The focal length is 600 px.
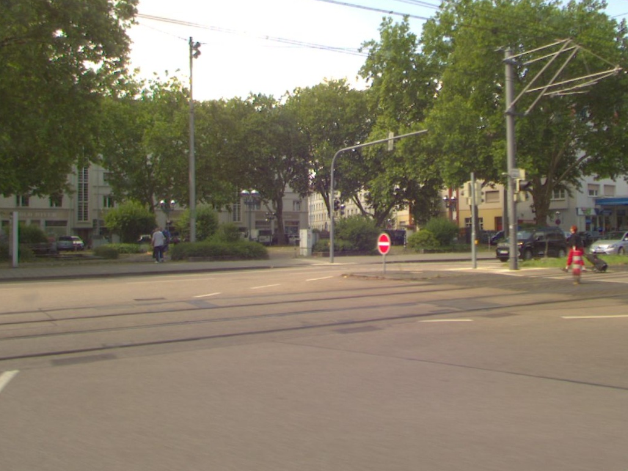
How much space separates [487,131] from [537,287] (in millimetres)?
31032

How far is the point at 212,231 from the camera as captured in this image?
3900 cm

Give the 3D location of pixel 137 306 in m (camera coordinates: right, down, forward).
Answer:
(-3.33, 1.29, 11.50)

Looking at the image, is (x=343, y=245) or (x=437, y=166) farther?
(x=437, y=166)

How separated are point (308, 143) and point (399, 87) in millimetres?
23490

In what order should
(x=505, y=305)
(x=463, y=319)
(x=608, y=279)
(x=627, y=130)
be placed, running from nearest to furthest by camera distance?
(x=463, y=319) → (x=505, y=305) → (x=608, y=279) → (x=627, y=130)

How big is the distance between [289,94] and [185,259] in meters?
46.7

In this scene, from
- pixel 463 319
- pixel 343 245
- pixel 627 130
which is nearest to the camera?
pixel 463 319

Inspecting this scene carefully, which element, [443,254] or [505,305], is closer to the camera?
[505,305]

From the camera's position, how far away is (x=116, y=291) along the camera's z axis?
50.3 feet

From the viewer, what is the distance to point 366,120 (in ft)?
207

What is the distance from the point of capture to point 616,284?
50.7 ft

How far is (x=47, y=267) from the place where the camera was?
26118 millimetres

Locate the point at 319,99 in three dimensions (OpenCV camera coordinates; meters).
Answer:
(0.60, -14.25, 64.72)

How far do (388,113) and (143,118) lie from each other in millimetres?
23881

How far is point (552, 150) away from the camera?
47.8 meters

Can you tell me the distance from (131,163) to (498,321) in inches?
2080

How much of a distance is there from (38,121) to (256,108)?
44.9 m

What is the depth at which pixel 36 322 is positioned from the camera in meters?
9.58

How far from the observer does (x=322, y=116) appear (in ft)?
210

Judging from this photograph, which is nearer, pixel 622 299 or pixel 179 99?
pixel 622 299

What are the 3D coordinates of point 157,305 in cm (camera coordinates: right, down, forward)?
(-297, 128, 1156)

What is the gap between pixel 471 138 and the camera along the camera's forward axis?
154 feet
